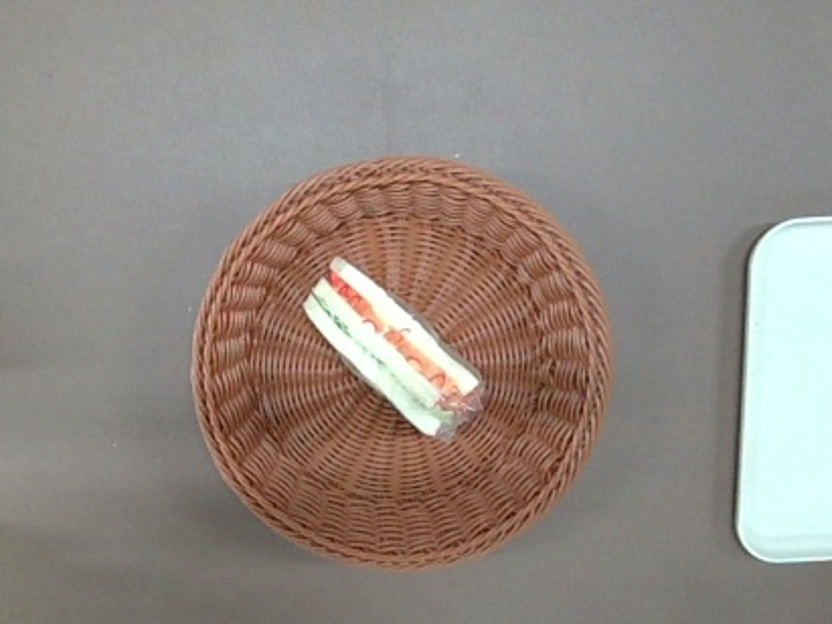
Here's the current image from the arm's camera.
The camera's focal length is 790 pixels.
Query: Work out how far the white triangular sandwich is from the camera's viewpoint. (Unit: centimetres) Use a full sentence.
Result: From the look of it, the white triangular sandwich is 50.3 centimeters from the camera.
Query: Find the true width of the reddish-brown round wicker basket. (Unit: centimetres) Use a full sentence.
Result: To fit around the reddish-brown round wicker basket, the fingers should spread 29.1 centimeters.
